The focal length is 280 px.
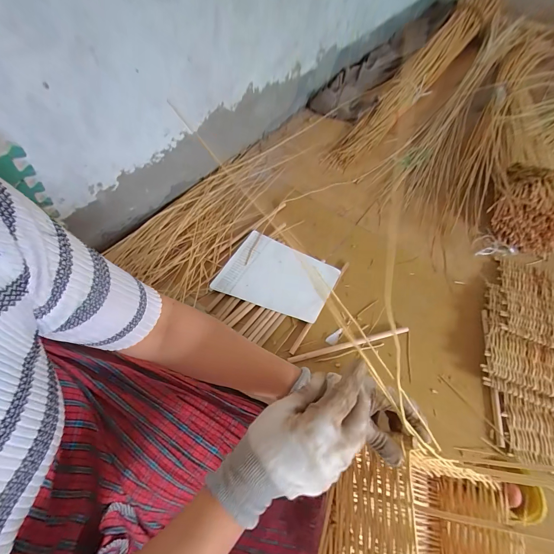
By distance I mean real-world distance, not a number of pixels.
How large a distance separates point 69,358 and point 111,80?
24.93 inches

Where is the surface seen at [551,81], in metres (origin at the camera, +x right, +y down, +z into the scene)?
(1.319, -0.939, 1.359)

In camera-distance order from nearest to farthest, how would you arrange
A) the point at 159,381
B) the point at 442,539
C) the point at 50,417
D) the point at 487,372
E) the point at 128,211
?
the point at 50,417, the point at 159,381, the point at 442,539, the point at 487,372, the point at 128,211

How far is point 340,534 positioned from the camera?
36.1cm

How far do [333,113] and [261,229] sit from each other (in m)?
0.768

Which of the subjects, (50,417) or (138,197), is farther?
(138,197)

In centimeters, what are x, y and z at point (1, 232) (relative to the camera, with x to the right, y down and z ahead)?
(-17.7, -2.9, 18.2)

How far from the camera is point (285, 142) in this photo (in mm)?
1288

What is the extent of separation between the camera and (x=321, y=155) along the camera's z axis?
1.218m

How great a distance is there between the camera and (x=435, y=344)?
83.4 centimetres

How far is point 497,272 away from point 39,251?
113.9 cm

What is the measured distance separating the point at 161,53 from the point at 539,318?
1.238 m

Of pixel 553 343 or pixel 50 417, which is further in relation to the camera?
pixel 553 343

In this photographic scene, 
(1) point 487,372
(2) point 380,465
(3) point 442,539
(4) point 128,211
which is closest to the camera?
(2) point 380,465

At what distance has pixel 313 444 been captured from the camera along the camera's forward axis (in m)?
0.251

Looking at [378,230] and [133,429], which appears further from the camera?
[378,230]

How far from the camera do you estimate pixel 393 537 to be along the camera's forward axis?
1.048ft

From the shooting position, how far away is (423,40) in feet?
5.458

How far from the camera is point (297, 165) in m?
1.255

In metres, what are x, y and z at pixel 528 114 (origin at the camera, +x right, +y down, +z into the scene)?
(1.017, -0.657, 1.143)

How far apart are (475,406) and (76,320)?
0.888m

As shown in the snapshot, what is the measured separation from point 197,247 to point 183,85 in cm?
47.9

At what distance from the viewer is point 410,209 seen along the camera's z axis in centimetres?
107.2
